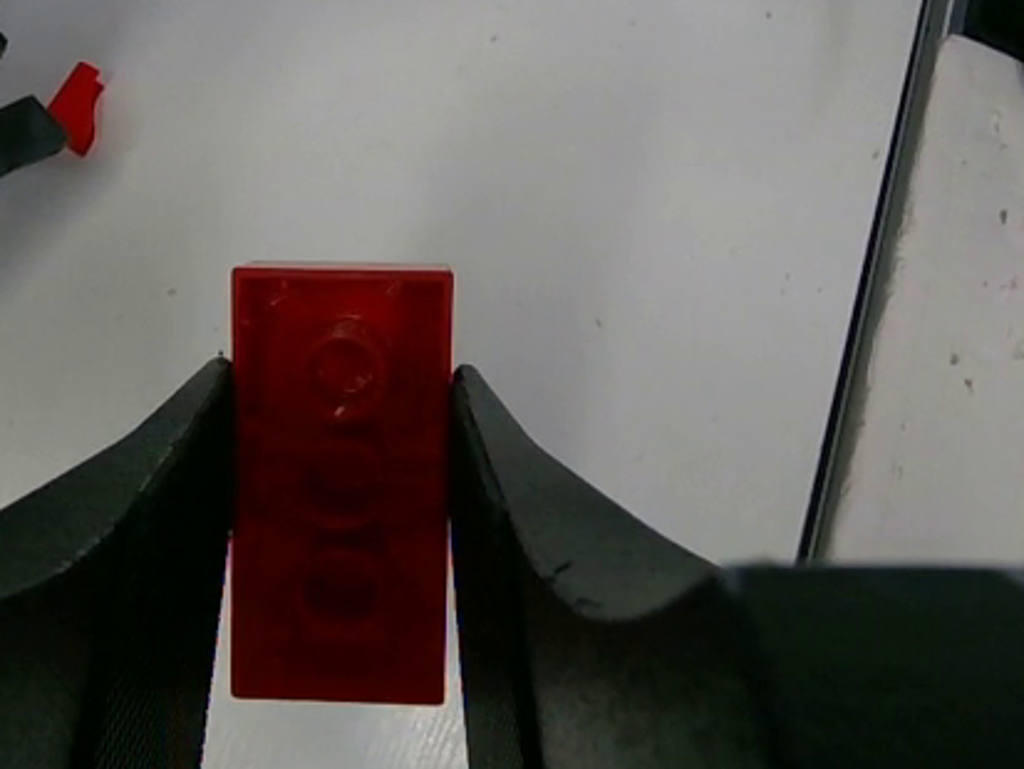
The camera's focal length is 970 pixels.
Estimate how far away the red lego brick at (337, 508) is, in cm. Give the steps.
Actual size ≈ 6.3 cm
Opposite edges: (334, 701), (342, 270)
Size in pixels = √((342 - 334)² + (701 - 270)²) = 431 px
Distance from the camera = focal length · actual size / size in pixels = 970 · 6.3 / 431 = 14.2 cm
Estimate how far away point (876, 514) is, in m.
0.406
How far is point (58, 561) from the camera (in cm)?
7.6
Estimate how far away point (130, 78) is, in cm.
41.1
